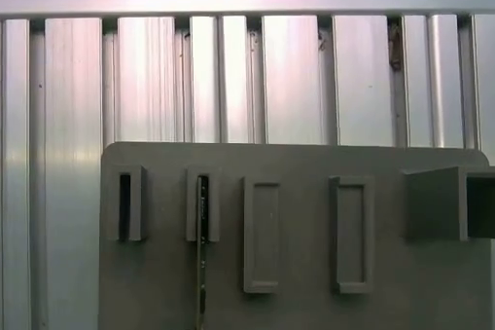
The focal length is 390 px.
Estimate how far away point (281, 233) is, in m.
0.199
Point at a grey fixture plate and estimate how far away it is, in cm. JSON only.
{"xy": [418, 302], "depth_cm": 20.0}
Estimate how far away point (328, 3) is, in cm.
21.3
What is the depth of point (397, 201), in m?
0.202
